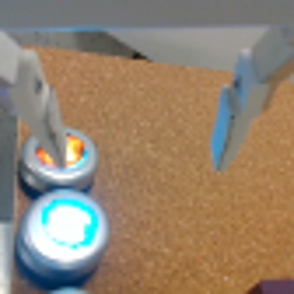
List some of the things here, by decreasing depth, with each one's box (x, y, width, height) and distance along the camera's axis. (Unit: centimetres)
round silver metal container: [18, 126, 80, 66]; 30.9 cm
round silver metal container: [14, 189, 94, 98]; 27.0 cm

